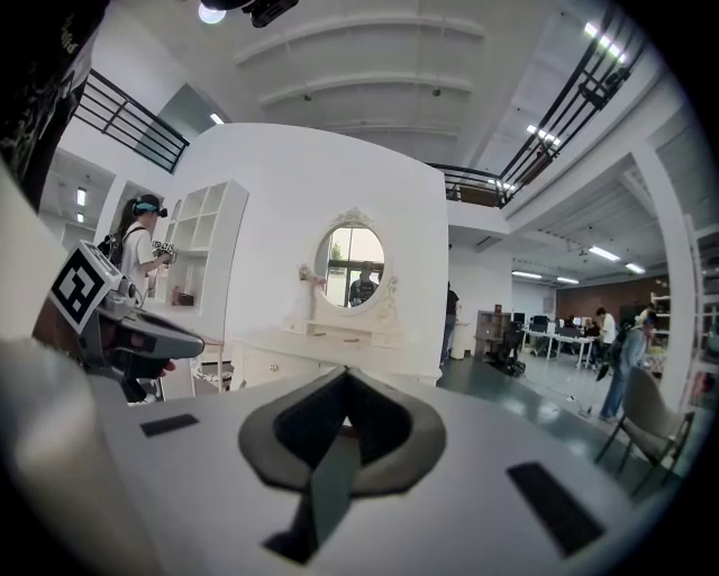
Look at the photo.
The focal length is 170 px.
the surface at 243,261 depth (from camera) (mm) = 1243
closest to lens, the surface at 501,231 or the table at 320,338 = table at 320,338
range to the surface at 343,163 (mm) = 1157
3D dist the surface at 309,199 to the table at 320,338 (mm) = 986
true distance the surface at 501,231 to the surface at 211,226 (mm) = 3935
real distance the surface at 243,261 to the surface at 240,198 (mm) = 568
